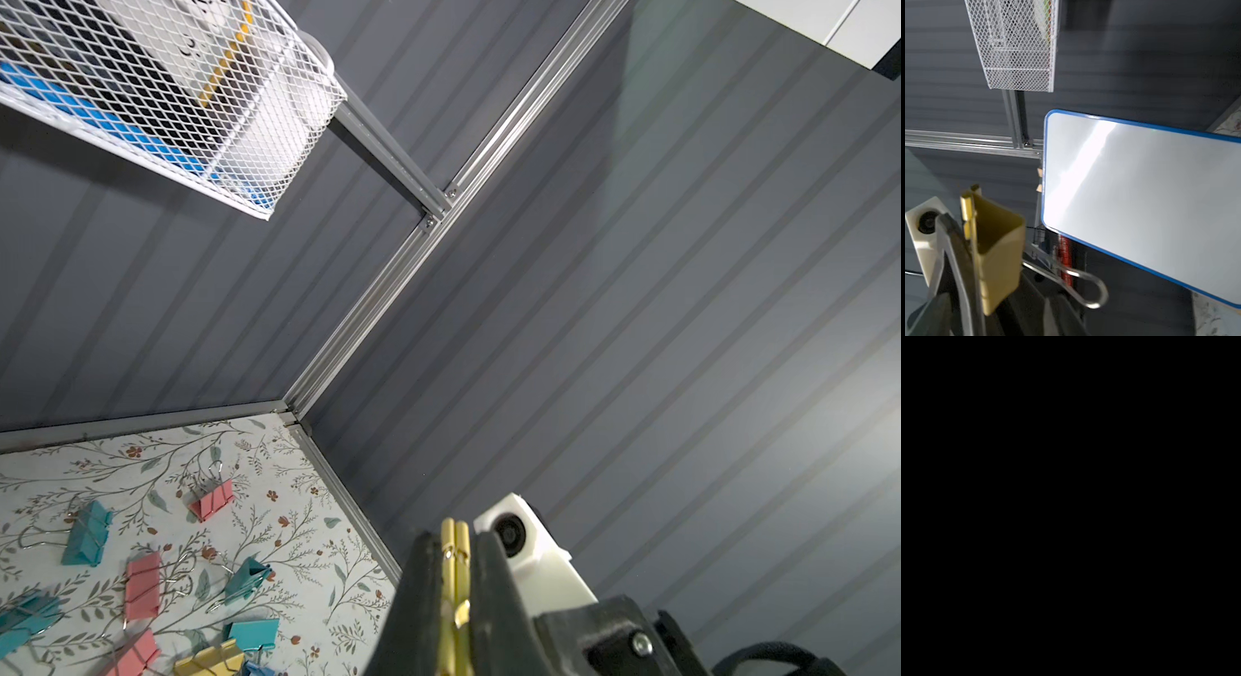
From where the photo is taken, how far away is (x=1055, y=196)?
1.530 feet

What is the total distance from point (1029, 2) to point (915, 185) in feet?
2.321

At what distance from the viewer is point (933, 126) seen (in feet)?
2.597

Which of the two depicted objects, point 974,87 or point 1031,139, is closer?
point 974,87

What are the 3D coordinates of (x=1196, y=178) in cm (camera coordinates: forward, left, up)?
(37.9, -13.7, -1.0)

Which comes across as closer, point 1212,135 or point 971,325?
point 971,325

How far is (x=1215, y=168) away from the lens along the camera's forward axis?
0.368m

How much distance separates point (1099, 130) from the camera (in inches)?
15.69

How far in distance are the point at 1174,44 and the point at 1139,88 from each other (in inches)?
4.65

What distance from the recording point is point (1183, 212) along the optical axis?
0.401 metres

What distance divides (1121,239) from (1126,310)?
0.402 metres

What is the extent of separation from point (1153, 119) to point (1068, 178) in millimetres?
358

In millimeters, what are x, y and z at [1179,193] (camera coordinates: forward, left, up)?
(392, -124, -28)

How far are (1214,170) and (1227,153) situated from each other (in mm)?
22

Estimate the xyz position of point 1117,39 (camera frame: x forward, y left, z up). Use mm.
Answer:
(502, -69, 207)

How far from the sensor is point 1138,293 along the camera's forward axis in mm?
790

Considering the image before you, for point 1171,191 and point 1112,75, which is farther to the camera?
point 1112,75

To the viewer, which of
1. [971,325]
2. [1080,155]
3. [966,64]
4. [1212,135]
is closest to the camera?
[971,325]

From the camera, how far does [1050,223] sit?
0.491m

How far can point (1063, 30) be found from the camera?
0.481 meters

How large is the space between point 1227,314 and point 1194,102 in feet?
1.214

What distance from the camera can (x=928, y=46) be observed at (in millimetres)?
500

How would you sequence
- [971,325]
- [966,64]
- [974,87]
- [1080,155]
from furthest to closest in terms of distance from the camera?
1. [974,87]
2. [966,64]
3. [1080,155]
4. [971,325]
